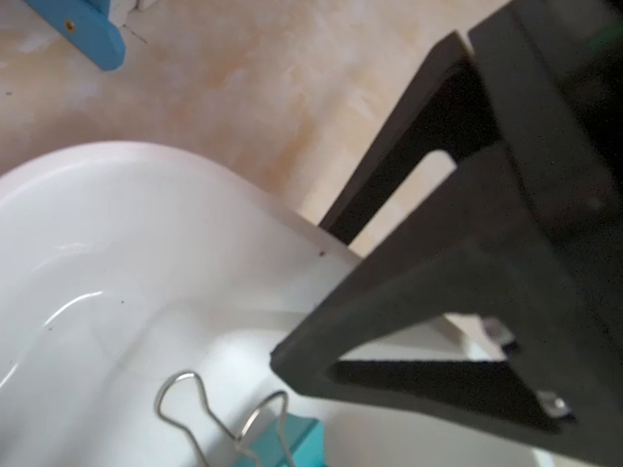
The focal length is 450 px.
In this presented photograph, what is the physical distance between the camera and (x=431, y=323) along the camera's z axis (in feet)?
0.397

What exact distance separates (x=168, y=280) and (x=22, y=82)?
0.332 ft

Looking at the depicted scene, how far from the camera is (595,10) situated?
9.5cm

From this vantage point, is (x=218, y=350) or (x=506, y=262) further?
(x=218, y=350)

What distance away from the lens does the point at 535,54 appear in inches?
3.84

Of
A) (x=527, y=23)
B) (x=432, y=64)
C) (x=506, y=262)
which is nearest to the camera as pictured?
(x=506, y=262)

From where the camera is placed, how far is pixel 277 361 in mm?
123

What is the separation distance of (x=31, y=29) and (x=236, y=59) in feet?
0.322

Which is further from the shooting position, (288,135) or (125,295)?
(288,135)

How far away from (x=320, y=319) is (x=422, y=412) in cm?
3.3

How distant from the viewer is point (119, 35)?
178 millimetres

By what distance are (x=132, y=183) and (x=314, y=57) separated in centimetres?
17.0

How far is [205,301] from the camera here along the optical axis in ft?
0.520

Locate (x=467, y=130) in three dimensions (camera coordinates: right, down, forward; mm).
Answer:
(37, -24, 131)

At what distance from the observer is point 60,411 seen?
125 millimetres

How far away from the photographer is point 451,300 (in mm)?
83

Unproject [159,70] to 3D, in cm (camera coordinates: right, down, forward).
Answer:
(-7.1, -7.2, 20.3)

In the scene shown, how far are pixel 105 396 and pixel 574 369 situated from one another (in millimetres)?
121

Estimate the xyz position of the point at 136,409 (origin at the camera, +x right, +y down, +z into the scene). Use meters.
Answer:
(-0.057, 0.054, 0.138)

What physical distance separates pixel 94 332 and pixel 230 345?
0.050 m

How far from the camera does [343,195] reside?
0.144 metres

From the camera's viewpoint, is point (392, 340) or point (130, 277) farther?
point (130, 277)

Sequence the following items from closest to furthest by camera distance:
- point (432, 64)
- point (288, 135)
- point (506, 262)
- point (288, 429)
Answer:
1. point (506, 262)
2. point (432, 64)
3. point (288, 429)
4. point (288, 135)
